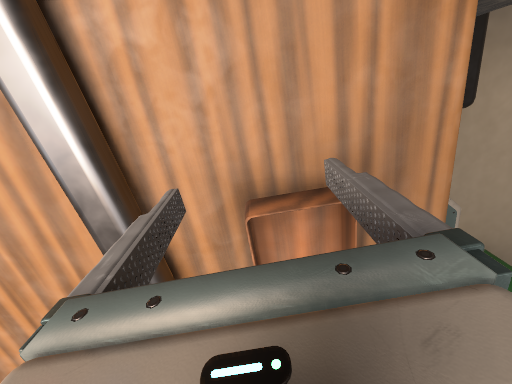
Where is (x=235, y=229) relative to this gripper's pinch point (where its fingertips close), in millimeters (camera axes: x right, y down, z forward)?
(-26, 58, 122)

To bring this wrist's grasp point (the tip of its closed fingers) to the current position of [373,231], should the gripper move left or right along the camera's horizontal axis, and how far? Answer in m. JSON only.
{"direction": "right", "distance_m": 0.067}

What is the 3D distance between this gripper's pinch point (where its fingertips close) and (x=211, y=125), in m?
0.110

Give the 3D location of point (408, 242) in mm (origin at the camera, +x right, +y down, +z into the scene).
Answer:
(48, 16, 74)

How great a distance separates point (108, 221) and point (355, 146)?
1.005 feet

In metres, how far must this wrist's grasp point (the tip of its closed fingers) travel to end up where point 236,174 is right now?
0.094

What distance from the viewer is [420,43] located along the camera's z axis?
0.248 meters

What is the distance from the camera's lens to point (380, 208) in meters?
0.115

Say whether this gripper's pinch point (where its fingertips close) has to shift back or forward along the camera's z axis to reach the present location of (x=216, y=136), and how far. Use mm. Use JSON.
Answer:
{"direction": "forward", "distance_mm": 71}

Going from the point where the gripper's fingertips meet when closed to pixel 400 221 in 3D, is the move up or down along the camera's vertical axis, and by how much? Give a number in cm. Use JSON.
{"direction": "down", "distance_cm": 1.8}

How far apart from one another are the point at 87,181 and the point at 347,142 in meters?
0.298

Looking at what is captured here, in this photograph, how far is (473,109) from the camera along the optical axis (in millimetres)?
1103

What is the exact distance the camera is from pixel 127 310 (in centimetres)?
7.1

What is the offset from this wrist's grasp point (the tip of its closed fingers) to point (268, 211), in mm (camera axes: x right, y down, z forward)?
(17, 27, 61)

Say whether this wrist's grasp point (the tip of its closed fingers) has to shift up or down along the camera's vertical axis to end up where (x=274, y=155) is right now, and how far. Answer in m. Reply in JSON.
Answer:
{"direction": "up", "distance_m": 0.040}

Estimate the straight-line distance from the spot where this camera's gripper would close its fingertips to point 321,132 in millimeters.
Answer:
128

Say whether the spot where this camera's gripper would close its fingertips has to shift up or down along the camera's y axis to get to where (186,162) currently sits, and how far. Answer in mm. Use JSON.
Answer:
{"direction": "up", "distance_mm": 32}

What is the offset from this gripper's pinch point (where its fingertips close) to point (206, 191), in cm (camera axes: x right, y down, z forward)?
(-6.2, 0.4, 9.8)

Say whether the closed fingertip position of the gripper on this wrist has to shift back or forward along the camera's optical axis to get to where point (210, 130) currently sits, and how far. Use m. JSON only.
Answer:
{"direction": "forward", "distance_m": 0.068}

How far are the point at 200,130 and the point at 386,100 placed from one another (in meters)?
0.218
